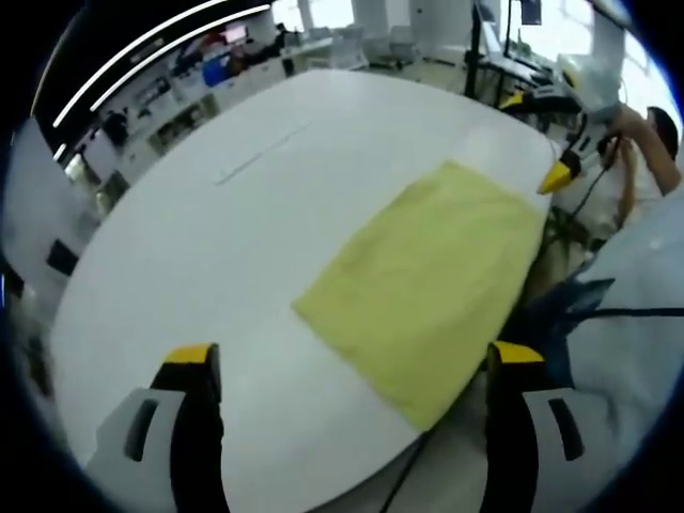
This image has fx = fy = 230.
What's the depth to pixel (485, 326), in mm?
It's about 215 mm away.
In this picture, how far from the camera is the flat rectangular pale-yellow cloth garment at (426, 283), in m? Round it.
Roughly 0.25 m from the viewpoint.
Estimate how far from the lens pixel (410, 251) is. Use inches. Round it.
Around 11 in.
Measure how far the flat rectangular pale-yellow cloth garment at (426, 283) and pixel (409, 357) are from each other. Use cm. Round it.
About 9 cm apart.
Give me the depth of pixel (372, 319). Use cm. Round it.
24 cm or so.
